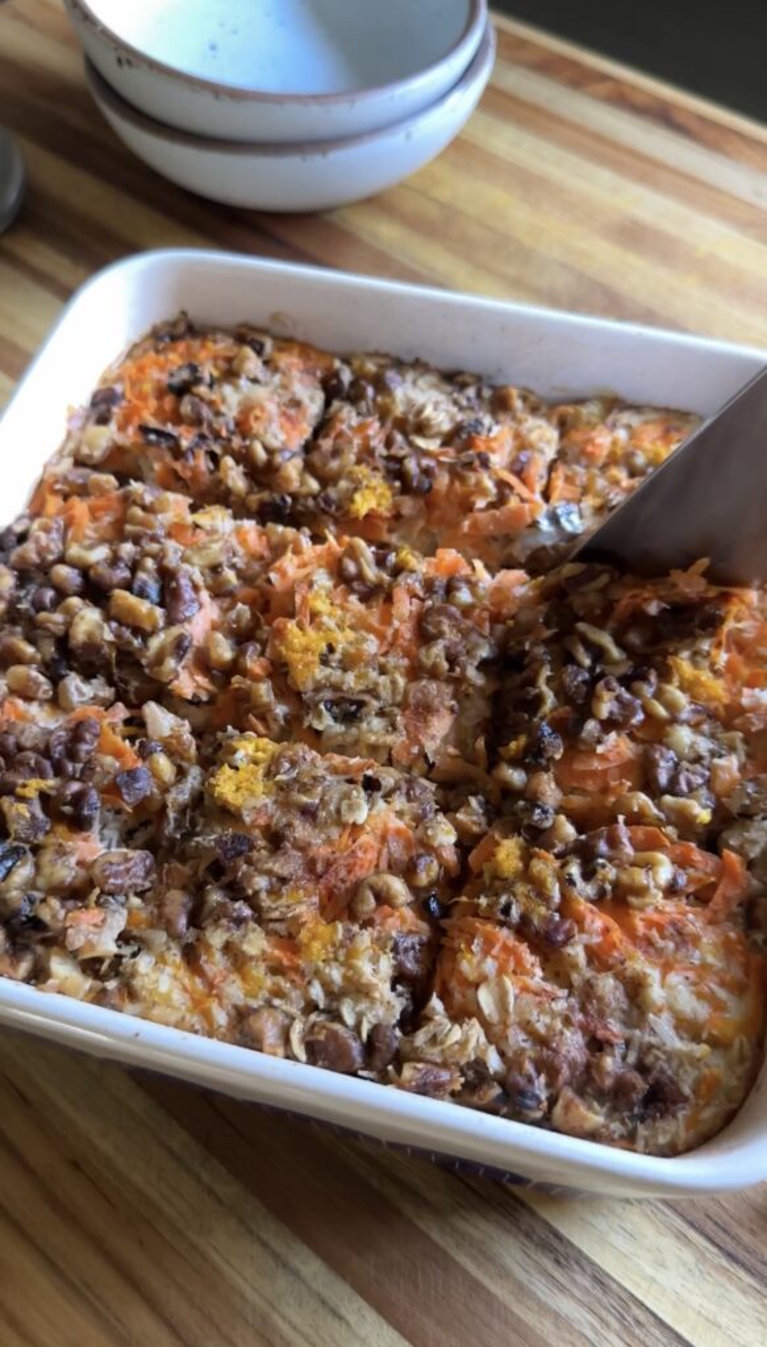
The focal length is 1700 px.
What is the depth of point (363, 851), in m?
0.517
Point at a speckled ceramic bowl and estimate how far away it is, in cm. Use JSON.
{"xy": [296, 161], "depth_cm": 65.8}
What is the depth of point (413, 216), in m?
0.720
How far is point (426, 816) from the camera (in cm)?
52.7
